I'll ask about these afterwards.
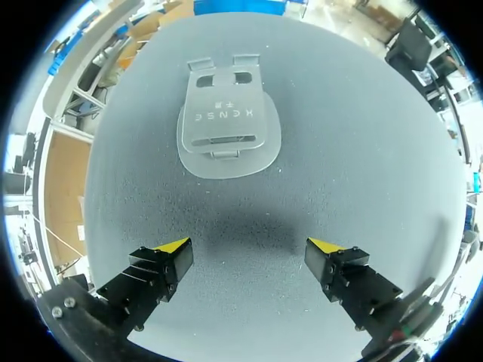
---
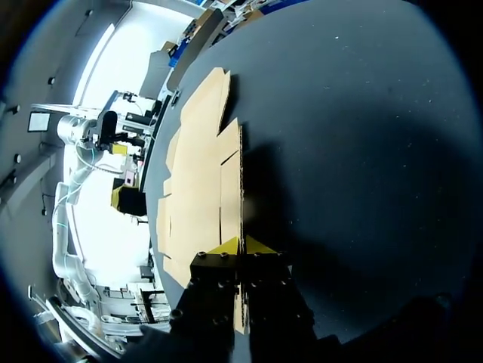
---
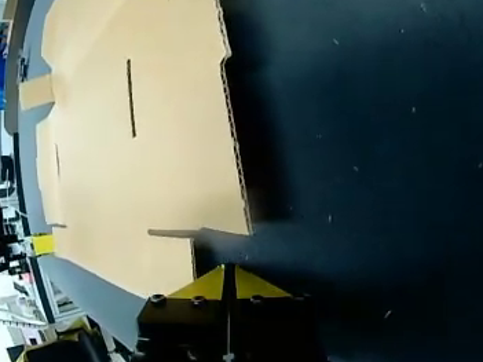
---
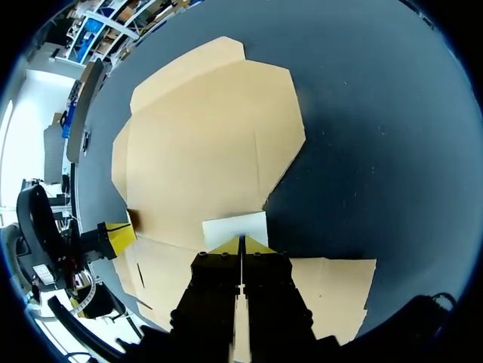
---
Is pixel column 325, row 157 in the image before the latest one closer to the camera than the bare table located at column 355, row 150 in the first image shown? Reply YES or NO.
YES
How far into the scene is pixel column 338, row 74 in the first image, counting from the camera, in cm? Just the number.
12.8
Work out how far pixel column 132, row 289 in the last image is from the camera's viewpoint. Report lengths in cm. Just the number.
19.1
